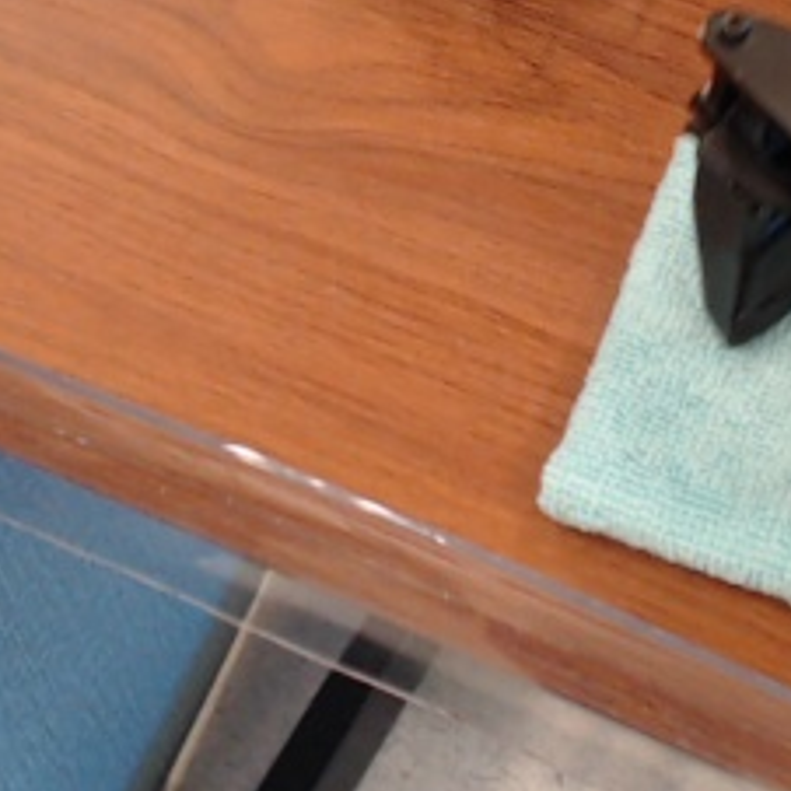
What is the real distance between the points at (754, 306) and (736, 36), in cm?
6.0
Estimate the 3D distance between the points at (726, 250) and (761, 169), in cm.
2.0
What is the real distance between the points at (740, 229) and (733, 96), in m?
0.025
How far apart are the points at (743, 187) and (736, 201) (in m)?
0.004
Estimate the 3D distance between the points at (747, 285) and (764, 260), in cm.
0.6
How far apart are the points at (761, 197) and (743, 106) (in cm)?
1.7
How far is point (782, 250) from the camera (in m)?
0.406
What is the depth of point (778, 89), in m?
0.375
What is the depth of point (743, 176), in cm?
38.4
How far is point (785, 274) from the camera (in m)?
0.415
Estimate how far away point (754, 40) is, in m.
0.382
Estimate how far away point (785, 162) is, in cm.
38.7
